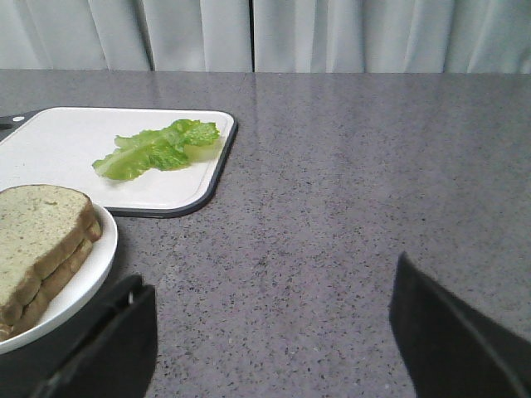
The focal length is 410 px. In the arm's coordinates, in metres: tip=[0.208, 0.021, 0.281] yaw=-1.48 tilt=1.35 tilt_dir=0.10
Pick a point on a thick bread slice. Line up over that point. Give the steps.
Thick bread slice: at (46, 220)
Going straight down, the gripper lands: below the image
Offset right in the image ~ -0.198 m
Offset up in the image ~ 0.201 m
Image right, in the arm's axes = (cos(yaw), sin(yaw)) = (cos(-1.48), sin(-1.48)) = (0.091, -0.996)
Image up, in the arm's axes = (-sin(yaw), cos(yaw)) = (0.996, 0.091)
Move = offset right * image right + offset up * image up = -0.198 * (0.091, -0.996) + 0.201 * (0.996, 0.091) = (0.182, 0.215) m
Target = tip + move = (0.208, 0.021) + (0.182, 0.215) = (0.390, 0.236) m
Distance to move = sqrt(0.182**2 + 0.215**2) = 0.282 m
Lined up before the move (within 0.02 m)? 0.282 >= 0.02, so no
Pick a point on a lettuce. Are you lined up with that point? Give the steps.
Lettuce: at (141, 152)
Going straight down, the gripper lands: below the image
Offset right in the image ~ -0.157 m
Offset up in the image ~ 0.348 m
Image right, in the arm's axes = (cos(yaw), sin(yaw)) = (cos(-1.48), sin(-1.48)) = (0.091, -0.996)
Image up, in the arm's axes = (-sin(yaw), cos(yaw)) = (0.996, 0.091)
Move = offset right * image right + offset up * image up = -0.157 * (0.091, -0.996) + 0.348 * (0.996, 0.091) = (0.332, 0.188) m
Target = tip + move = (0.208, 0.021) + (0.332, 0.188) = (0.540, 0.209) m
Distance to move = sqrt(0.332**2 + 0.188**2) = 0.382 m
Lined up (within 0.02 m)? 0.382 >= 0.02, so no
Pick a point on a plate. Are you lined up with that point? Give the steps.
Plate: at (84, 285)
Going straight down, the gripper lands: below the image
Offset right in the image ~ -0.161 m
Offset up in the image ~ 0.158 m
Image right, in the arm's axes = (cos(yaw), sin(yaw)) = (cos(-1.48), sin(-1.48)) = (0.091, -0.996)
Image up, in the arm's axes = (-sin(yaw), cos(yaw)) = (0.996, 0.091)
Move = offset right * image right + offset up * image up = -0.161 * (0.091, -0.996) + 0.158 * (0.996, 0.091) = (0.143, 0.175) m
Target = tip + move = (0.208, 0.021) + (0.143, 0.175) = (0.351, 0.196) m
Distance to move = sqrt(0.143**2 + 0.175**2) = 0.226 m
Lined up (within 0.02 m)? 0.226 >= 0.02, so no
